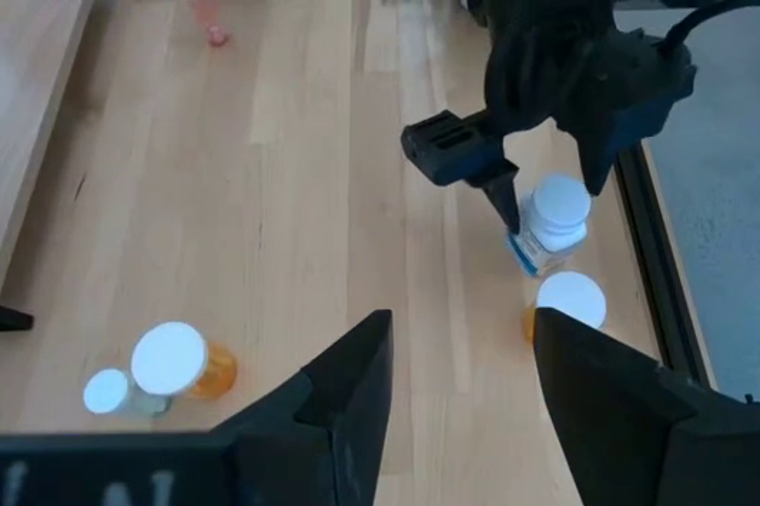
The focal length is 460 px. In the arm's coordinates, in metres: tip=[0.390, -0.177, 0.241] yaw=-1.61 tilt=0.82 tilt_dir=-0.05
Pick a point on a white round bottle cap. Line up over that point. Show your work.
White round bottle cap: pixel (170, 361)
Going straight down, the gripper lands at: (432, 430)
Gap right in the picture ≈ -0.165 m
Gap up in the picture ≈ 0.033 m
Picture right, in the arm's axes = (cos(yaw), sin(yaw)) = (cos(-1.61), sin(-1.61)) = (-0.039, -0.999)
Picture up, in the arm's axes = (-sin(yaw), cos(yaw)) = (0.999, -0.039)
Move = gap right × picture right + gap up × picture up = -0.165 × (-0.039, -0.999) + 0.033 × (0.999, -0.039) = (0.039, 0.164) m
New position = tip + move = (0.390, -0.177) + (0.039, 0.164) = (0.429, -0.013) m
Distance to move = √(0.039² + 0.164²) = 0.169 m
Lined up already (within 0.02 m)? 0.169 ≥ 0.02, so no
